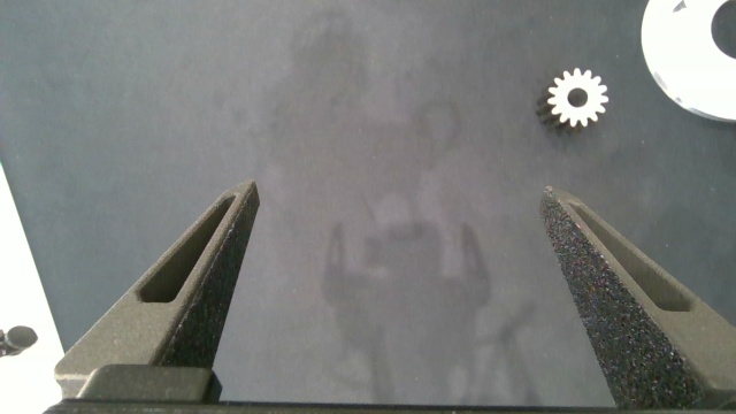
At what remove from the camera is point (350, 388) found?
1.004ft

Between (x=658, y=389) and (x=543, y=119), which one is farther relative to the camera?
(x=543, y=119)

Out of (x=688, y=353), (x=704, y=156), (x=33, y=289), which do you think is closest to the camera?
(x=688, y=353)

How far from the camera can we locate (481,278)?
0.299m

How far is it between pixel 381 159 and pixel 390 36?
0.336ft

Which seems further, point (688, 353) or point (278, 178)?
point (278, 178)

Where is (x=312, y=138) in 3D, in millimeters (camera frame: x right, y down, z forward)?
(-46, -57, 312)

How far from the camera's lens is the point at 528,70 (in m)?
0.299

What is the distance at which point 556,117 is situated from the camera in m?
0.279

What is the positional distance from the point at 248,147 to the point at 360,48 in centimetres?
12.5

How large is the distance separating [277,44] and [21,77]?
235 millimetres

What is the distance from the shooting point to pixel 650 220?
28.9 cm

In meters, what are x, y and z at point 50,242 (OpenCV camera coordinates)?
(-0.280, 0.031, 0.326)

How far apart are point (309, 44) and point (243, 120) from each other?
85 millimetres

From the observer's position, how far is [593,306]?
0.310 ft

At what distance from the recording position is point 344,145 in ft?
1.016

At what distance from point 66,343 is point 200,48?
282mm

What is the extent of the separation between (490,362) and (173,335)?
283mm

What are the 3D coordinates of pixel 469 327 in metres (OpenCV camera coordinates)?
(0.082, 0.097, 0.299)

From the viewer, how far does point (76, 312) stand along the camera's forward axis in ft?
1.058

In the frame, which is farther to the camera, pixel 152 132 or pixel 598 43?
pixel 152 132

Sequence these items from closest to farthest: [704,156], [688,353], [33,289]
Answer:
[688,353]
[704,156]
[33,289]

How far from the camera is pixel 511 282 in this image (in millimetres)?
297
